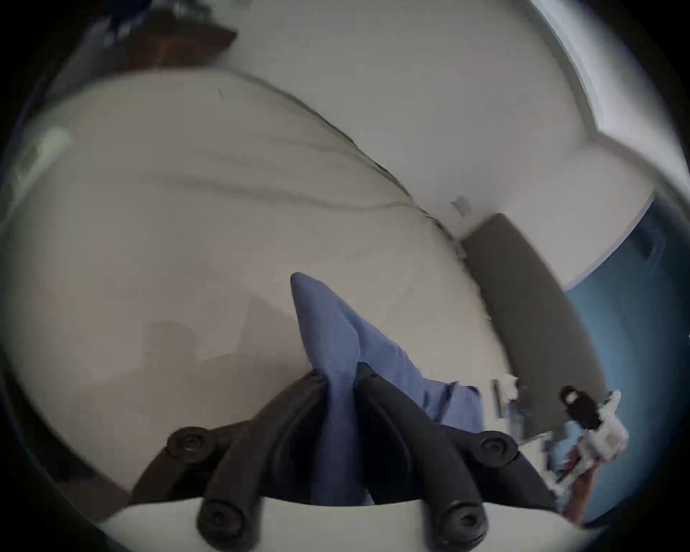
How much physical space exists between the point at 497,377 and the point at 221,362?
2.978ft

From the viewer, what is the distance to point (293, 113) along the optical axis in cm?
70.3

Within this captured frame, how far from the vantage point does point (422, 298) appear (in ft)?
1.583

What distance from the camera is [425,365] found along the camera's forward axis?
0.341 meters

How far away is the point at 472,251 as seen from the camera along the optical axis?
1379mm

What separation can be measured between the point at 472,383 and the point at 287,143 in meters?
0.828

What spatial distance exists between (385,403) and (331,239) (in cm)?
31.5

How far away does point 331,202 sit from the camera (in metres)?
0.438

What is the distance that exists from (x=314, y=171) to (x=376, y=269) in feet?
0.972

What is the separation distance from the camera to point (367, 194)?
0.646 meters

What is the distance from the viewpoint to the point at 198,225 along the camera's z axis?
196 millimetres

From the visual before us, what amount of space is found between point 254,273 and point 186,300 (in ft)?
0.280

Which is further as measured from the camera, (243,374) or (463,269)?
(463,269)

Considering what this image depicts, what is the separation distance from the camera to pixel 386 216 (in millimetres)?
643

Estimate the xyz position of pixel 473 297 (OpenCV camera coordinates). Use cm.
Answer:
(67.8, 10.8, 94.1)

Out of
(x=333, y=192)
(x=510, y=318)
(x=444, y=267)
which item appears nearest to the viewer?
(x=333, y=192)

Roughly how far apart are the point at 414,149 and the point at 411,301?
1.155 meters

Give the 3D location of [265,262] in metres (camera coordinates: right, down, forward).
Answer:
(-0.098, -0.017, 0.239)

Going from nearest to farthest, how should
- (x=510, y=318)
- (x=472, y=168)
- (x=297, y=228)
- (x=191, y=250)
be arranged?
1. (x=191, y=250)
2. (x=297, y=228)
3. (x=510, y=318)
4. (x=472, y=168)

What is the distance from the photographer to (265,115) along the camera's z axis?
496 millimetres

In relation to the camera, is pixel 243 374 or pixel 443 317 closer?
pixel 243 374

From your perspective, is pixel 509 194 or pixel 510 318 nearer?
pixel 510 318

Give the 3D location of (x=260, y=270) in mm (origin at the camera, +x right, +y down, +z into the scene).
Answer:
(-101, -8, 229)
